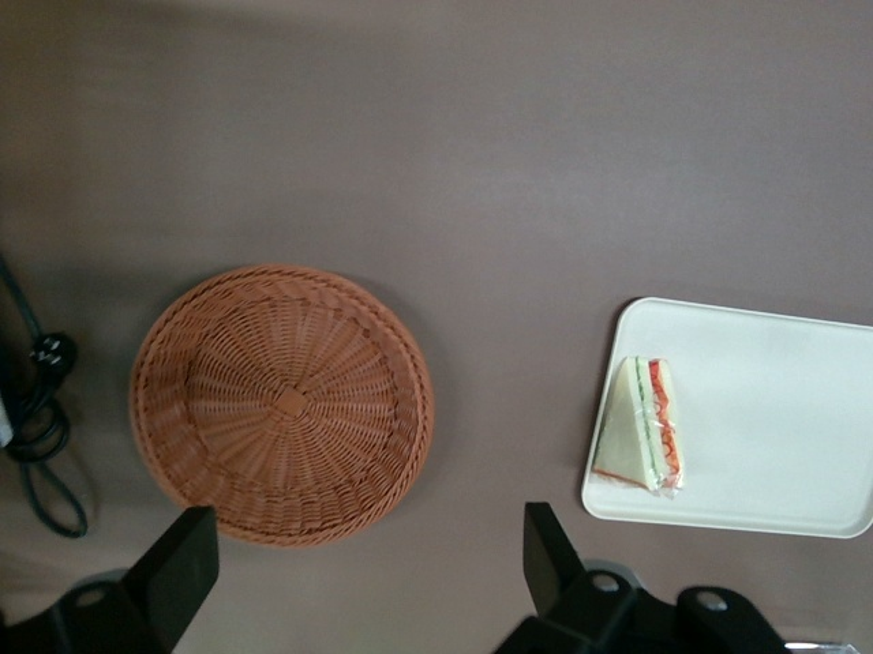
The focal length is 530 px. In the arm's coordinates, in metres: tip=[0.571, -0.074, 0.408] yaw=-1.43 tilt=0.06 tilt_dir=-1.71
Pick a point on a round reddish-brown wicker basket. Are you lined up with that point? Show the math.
Round reddish-brown wicker basket: pixel (283, 394)
Spot straight below the gripper: (403, 323)
Error right in the picture ≈ -0.126 m
Error up in the picture ≈ -0.078 m
Picture right, in the arm's axes = (cos(yaw), sin(yaw)) = (cos(-1.43), sin(-1.43)) = (0.140, -0.990)
Picture up, in the arm's axes = (-sin(yaw), cos(yaw)) = (0.990, 0.140)
Move = error right × picture right + error up × picture up = -0.126 × (0.140, -0.990) + (-0.078) × (0.990, 0.140) = (-0.095, 0.114) m
Target = tip + move = (0.571, -0.074) + (-0.095, 0.114) = (0.476, 0.040) m
Length of the move = √((-0.095)² + 0.114²) = 0.148 m
Lined up (within 0.02 m)? 0.148 ≥ 0.02, so no
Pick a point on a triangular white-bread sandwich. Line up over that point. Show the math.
Triangular white-bread sandwich: pixel (637, 443)
Spot straight below the gripper: (403, 323)
Error right in the picture ≈ 0.232 m
Error up in the picture ≈ -0.128 m
Picture right, in the arm's axes = (cos(yaw), sin(yaw)) = (cos(-1.43), sin(-1.43)) = (0.140, -0.990)
Picture up, in the arm's axes = (-sin(yaw), cos(yaw)) = (0.990, 0.140)
Move = error right × picture right + error up × picture up = 0.232 × (0.140, -0.990) + (-0.128) × (0.990, 0.140) = (-0.094, -0.248) m
Target = tip + move = (0.571, -0.074) + (-0.094, -0.248) = (0.477, -0.322) m
Length of the move = √((-0.094)² + (-0.248)²) = 0.265 m
Lined up before moving (within 0.02 m)? 0.265 ≥ 0.02, so no
